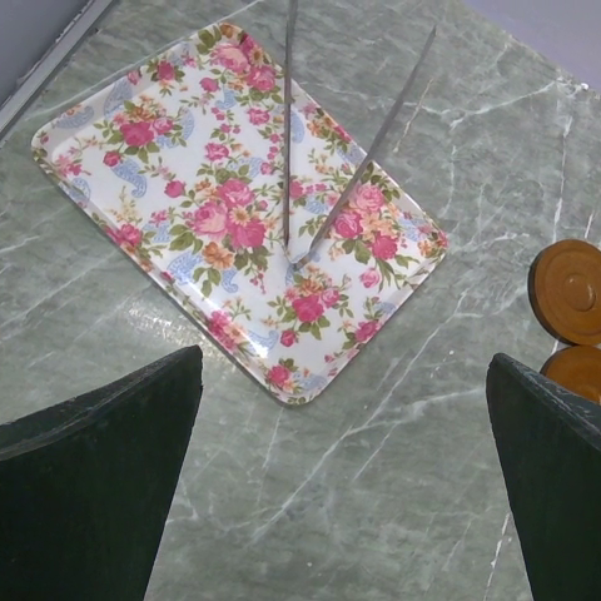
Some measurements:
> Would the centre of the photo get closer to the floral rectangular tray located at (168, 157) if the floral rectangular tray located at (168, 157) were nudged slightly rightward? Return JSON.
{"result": "yes"}
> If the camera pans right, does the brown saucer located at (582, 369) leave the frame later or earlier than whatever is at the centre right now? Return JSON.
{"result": "later"}
